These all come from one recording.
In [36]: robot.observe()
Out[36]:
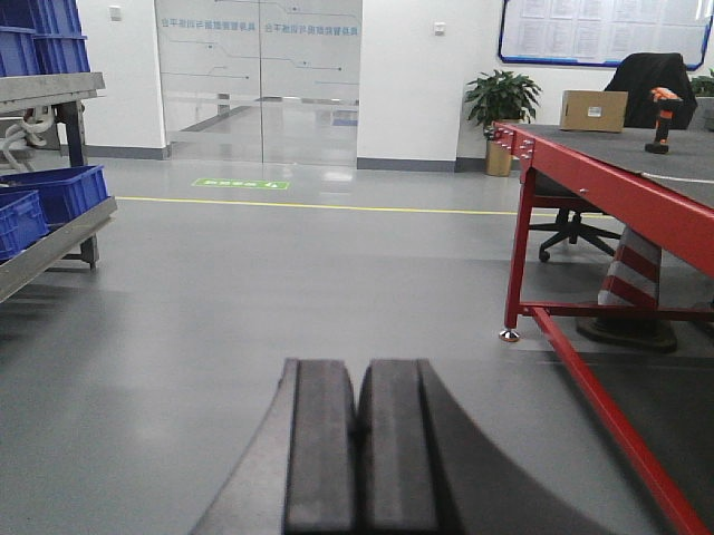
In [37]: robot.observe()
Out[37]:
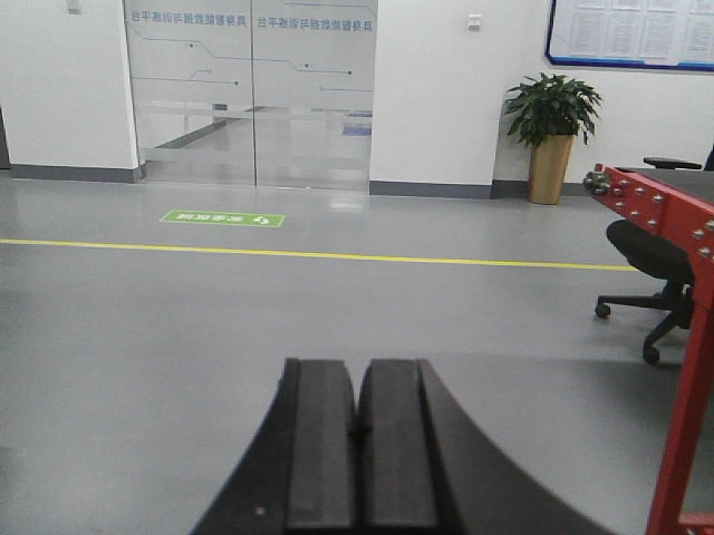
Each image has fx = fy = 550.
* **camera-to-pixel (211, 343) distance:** 6.6 ft
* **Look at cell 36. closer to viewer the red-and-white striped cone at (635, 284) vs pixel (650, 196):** pixel (650, 196)
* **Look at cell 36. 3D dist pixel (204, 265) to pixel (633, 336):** 6.3 ft
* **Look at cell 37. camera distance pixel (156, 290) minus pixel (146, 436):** 3.0 ft
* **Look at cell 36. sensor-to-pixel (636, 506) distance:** 4.4 ft
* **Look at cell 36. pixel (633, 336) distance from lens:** 6.9 ft
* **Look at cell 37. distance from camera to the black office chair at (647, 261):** 6.6 ft
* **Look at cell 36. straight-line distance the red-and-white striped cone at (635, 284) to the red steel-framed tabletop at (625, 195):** 3.2 ft
